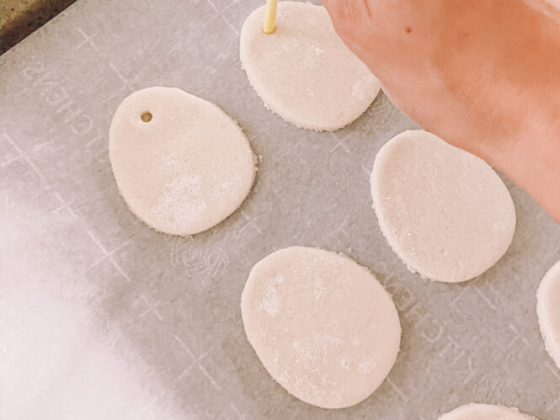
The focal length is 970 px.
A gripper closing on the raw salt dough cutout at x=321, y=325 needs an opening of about 2.1 inches.
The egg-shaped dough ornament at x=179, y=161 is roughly 2.1 inches across.
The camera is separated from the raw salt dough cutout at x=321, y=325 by 14.5 inches.
